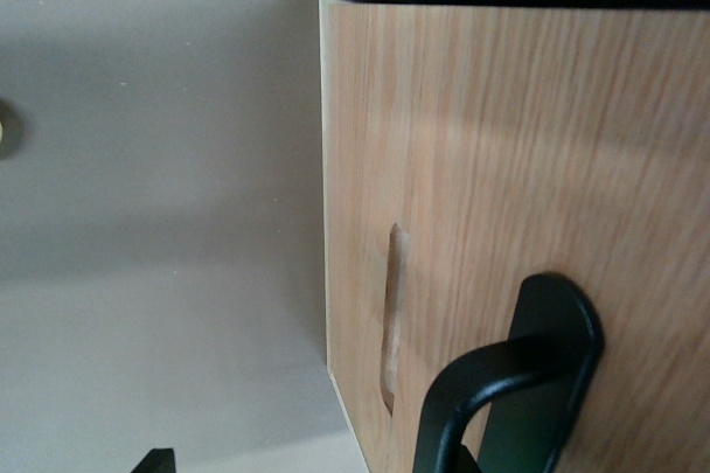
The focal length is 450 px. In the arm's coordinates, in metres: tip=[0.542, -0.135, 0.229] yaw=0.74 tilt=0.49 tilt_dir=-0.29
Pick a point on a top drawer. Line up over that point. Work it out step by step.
Top drawer: at (618, 199)
Spot straight below the gripper: (242, 200)
Error right in the image ≈ 0.065 m
Error up in the image ≈ 0.096 m
Image right, in the arm's axes = (cos(yaw), sin(yaw)) = (cos(0.74), sin(0.74)) = (0.738, 0.674)
Image up, in the arm's axes = (-sin(yaw), cos(yaw)) = (-0.674, 0.738)
Move = error right × image right + error up × image up = 0.065 × (0.738, 0.674) + 0.096 × (-0.674, 0.738) = (-0.017, 0.115) m
Goal = tip + move = (0.542, -0.135) + (-0.017, 0.115) = (0.525, -0.020) m
Distance to move = √((-0.017)² + 0.115²) = 0.116 m
Lined up already (within 0.02 m)? 0.116 ≥ 0.02, so no
